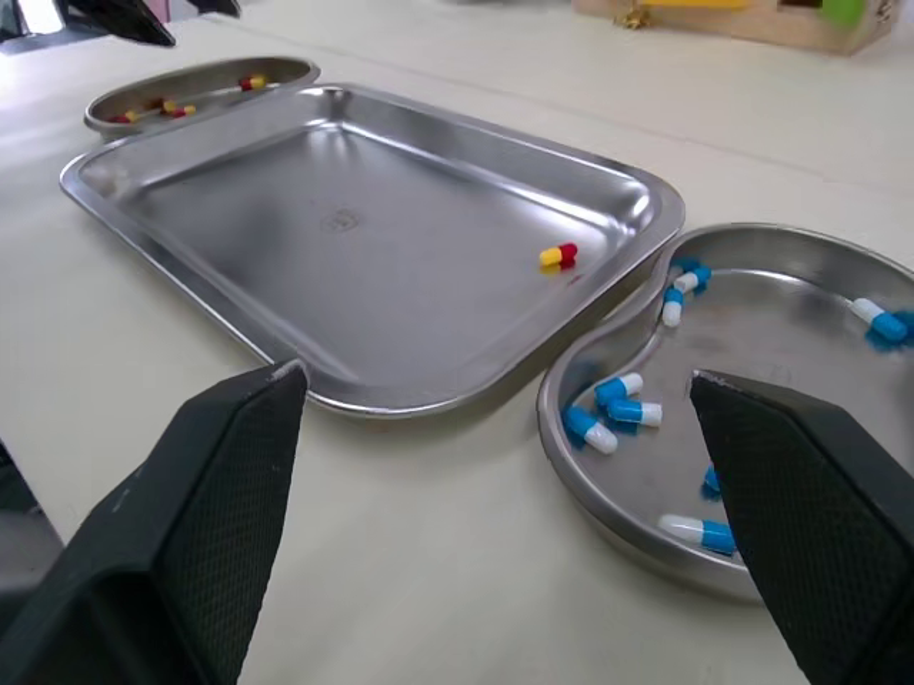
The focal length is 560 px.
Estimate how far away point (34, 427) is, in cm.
20.7
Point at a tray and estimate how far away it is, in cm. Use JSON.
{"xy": [360, 229], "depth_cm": 30.2}
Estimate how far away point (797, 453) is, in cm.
7.2
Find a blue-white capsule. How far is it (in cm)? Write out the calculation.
Pixel: (630, 413)
Endpoints: (607, 409), (661, 415)
Apparent size = √((661 − 607)² + (415 − 409)²) = 54 px
Actual size ≈ 1.8 cm
Distance from the camera = focal length × actual size / apparent size = 560 × 1.8 / 54 = 18.7 cm
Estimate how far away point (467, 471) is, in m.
0.182
